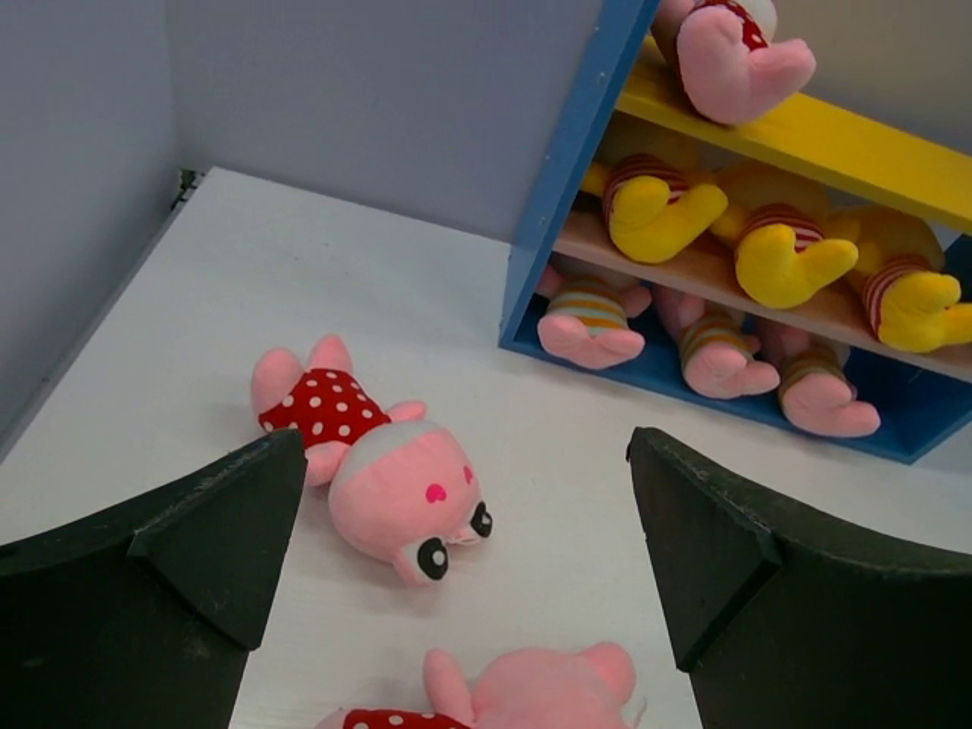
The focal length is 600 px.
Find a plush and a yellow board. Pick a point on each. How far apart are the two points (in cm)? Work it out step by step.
Plush: pixel (403, 497), depth: about 38.3 cm
Yellow board: pixel (845, 151), depth: about 50.3 cm
Gap in the image plane: about 45.0 cm
Depth gap = 50.3 - 38.3 = 12.0 cm
Distance = sqrt(gap in the image plane^2 + depth gap^2) = sqrt(45.0^2 + 12.0^2) = 46.6 cm
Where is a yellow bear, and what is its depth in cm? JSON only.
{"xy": [659, 201], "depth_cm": 48.8}
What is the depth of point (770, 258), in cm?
50.6
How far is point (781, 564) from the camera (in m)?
0.074
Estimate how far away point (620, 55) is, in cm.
41.6
